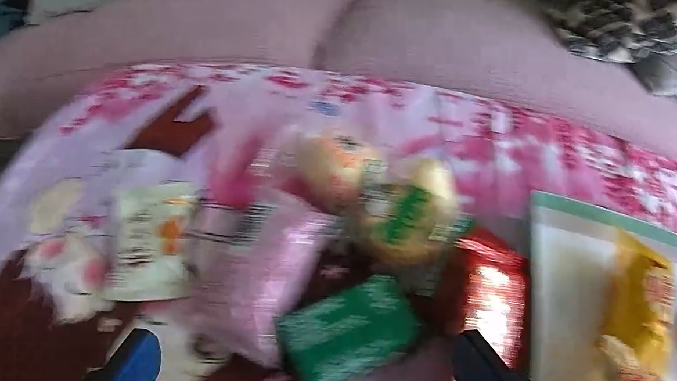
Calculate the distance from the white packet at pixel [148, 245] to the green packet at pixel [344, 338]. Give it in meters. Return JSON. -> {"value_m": 0.14}
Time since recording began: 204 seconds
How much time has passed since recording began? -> 204 seconds
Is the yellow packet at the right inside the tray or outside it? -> Inside the tray
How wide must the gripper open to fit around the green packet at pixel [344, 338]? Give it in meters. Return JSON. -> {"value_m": 0.05}
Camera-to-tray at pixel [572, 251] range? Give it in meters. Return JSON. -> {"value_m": 0.21}
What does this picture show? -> A blurry view of several colourful packets lying on a pink, white and brown patterned cloth, with a green-edged white tray at the right.
